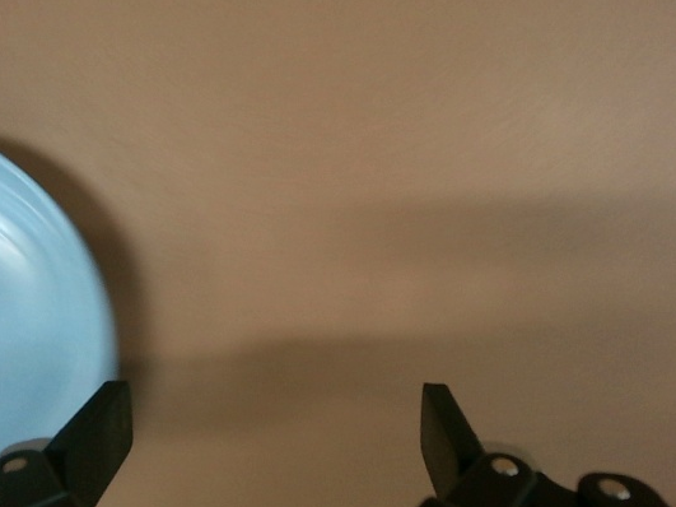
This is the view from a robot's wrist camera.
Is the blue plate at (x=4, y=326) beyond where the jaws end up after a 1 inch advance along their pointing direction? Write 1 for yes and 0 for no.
1
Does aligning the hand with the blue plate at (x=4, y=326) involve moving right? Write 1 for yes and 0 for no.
0
